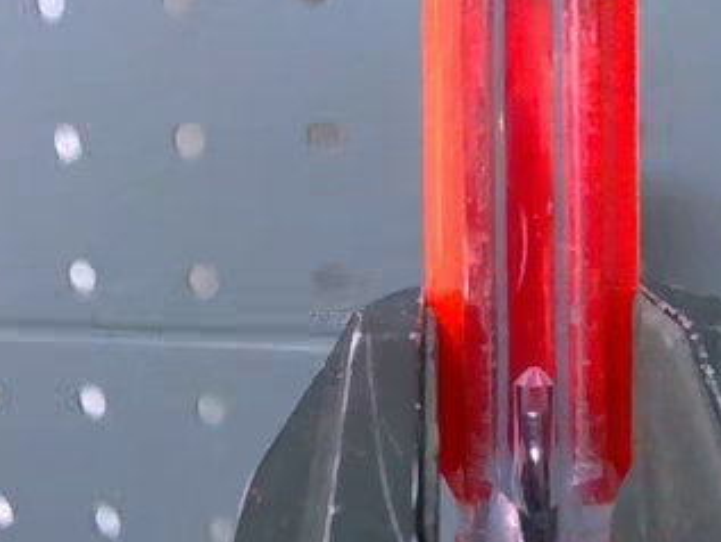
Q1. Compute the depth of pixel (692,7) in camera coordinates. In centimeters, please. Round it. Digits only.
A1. 12

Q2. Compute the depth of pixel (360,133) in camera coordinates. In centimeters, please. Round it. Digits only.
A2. 14

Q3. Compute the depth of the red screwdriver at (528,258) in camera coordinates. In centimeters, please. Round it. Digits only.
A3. 9

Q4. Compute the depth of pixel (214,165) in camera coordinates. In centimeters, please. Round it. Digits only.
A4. 15

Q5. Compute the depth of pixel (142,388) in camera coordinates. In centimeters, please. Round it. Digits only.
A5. 17

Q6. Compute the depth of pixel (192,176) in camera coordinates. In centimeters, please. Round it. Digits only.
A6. 15

